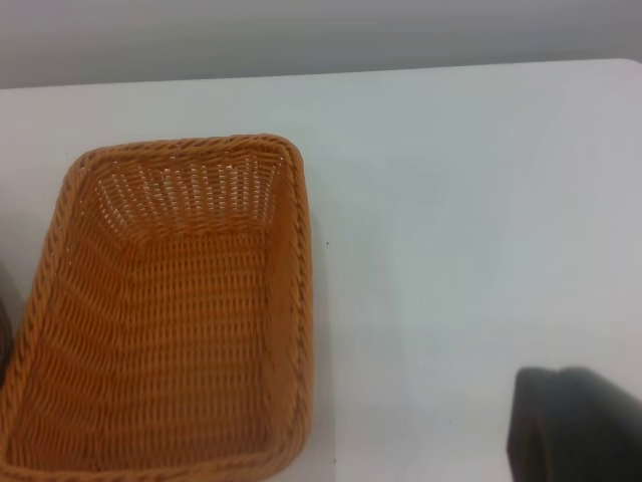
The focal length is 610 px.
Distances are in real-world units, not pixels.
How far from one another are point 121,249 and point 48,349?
144 mm

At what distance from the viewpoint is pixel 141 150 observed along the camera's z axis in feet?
1.683

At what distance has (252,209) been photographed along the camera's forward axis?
560mm

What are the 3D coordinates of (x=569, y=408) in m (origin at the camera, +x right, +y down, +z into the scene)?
(0.043, 0.028, 0.105)

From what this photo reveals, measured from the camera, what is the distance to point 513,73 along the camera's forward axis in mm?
713

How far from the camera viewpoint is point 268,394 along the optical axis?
0.474 meters

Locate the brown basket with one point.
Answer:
[171,312]

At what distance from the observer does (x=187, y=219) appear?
564mm

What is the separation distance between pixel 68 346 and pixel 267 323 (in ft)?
0.502

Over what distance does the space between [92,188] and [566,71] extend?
0.537m

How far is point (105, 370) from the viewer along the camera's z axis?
0.487m

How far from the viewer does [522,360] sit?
49.0 cm

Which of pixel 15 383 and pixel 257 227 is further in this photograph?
pixel 257 227

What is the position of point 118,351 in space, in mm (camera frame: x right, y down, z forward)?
(-160, 86, 500)

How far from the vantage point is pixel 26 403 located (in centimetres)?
39.2

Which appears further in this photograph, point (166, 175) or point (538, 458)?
point (166, 175)

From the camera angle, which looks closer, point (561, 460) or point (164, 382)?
point (561, 460)

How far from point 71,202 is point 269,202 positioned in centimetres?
16.4
